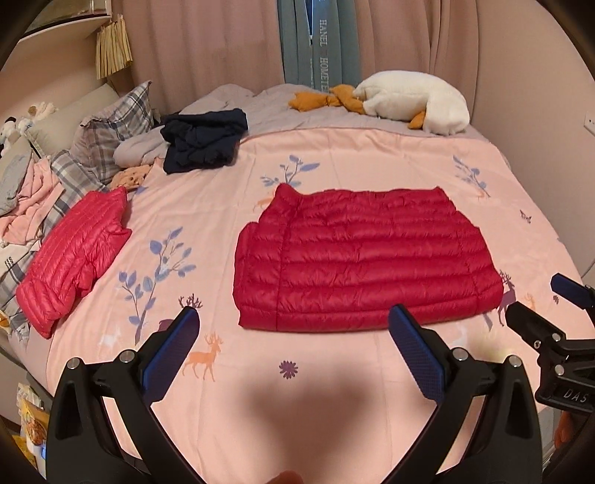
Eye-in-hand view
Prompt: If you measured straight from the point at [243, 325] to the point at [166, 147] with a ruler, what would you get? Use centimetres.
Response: 75.0cm.

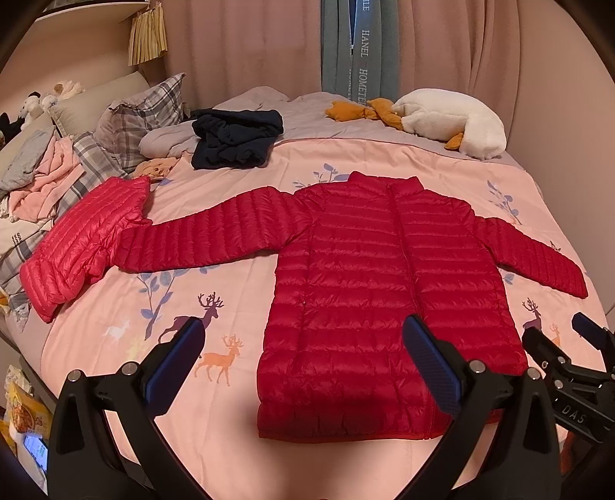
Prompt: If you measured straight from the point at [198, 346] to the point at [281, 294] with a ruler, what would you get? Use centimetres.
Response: 24.8cm.

